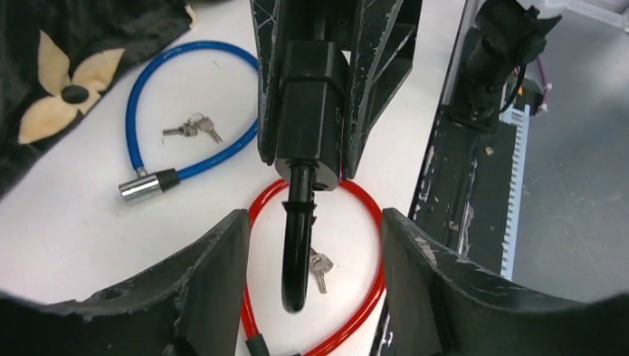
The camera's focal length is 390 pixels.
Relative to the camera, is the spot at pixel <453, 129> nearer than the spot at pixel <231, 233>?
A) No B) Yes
A
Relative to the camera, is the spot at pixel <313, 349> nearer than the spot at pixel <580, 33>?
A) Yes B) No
A
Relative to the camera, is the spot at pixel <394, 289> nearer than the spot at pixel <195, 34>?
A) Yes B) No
A
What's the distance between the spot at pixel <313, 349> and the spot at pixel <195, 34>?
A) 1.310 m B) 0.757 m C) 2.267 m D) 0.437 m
D
